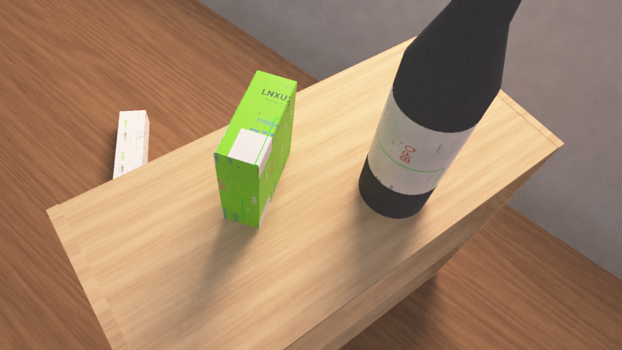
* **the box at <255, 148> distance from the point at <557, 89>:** 671 mm
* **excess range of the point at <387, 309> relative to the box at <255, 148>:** 401 mm
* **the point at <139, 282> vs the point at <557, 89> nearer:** the point at <139, 282>
